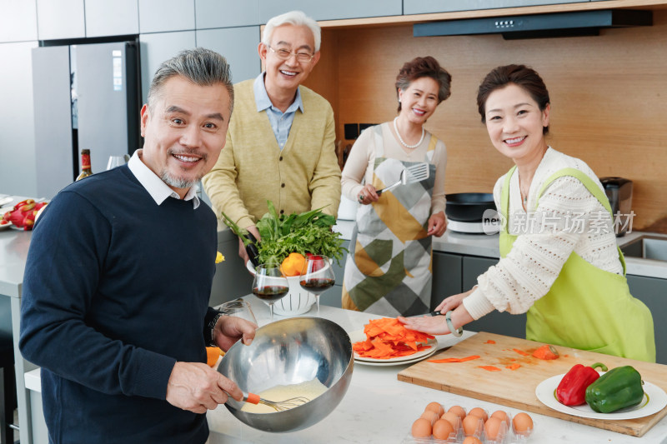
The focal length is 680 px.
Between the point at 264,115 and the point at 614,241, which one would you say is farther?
the point at 264,115

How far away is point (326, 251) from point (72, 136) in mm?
2702

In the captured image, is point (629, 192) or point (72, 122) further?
point (72, 122)

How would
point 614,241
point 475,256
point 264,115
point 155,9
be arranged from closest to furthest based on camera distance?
point 614,241 → point 264,115 → point 475,256 → point 155,9

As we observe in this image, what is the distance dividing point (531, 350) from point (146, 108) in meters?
1.05

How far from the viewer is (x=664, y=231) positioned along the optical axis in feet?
9.74

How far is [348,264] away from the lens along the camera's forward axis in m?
2.92

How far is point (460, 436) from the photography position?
3.92 feet

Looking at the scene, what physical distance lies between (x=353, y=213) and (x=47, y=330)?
7.96ft

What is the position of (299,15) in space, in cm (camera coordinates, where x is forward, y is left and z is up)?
(225, 11, 69)

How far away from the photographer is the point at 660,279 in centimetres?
248

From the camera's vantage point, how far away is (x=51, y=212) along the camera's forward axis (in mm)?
1028

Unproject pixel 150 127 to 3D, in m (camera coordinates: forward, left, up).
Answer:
(1.16, 0.31, 0.16)

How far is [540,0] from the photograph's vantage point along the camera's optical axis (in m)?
2.63

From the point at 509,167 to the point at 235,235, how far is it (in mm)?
1617

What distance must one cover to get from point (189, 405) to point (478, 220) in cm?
217

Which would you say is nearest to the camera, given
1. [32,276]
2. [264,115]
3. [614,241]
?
[32,276]

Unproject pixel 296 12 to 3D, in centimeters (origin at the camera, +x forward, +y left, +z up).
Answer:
(225, 12, 70)

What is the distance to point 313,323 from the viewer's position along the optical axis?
1.37 metres

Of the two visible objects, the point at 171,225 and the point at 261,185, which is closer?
the point at 171,225

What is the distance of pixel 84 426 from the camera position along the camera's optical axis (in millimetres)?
1089

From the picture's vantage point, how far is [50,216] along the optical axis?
1.02 metres

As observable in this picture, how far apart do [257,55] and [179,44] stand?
0.56 m
